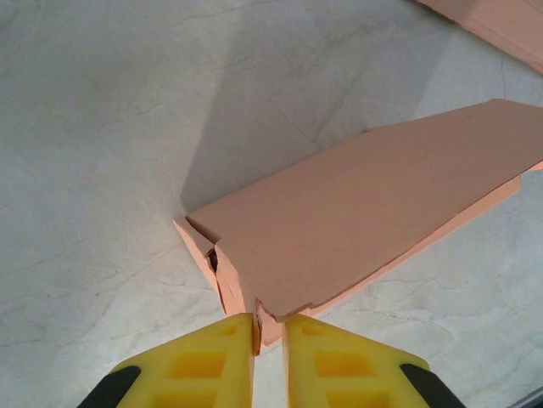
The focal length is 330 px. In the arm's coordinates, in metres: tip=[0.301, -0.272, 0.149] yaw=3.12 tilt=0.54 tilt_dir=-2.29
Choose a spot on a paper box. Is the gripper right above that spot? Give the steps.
Paper box: at (510, 25)
Where the gripper would land: (264, 326)
Gap right in the image ≈ 0.251 m
Gap up in the image ≈ 0.170 m
Image right, in the arm's axes = (cos(yaw), sin(yaw)) = (cos(3.12), sin(3.12)) = (-1.000, 0.022)
Image up, in the arm's axes = (-sin(yaw), cos(yaw)) = (-0.022, -1.000)
Move = gap right × image right + gap up × image up = 0.251 × (-1.000, 0.022) + 0.170 × (-0.022, -1.000) = (-0.255, -0.164) m
Goal = tip + move = (0.301, -0.272) + (-0.255, -0.164) = (0.046, -0.436) m
Distance to move = √((-0.255)² + (-0.164)²) = 0.303 m
Lined up (within 0.02 m)? 0.303 ≥ 0.02, so no
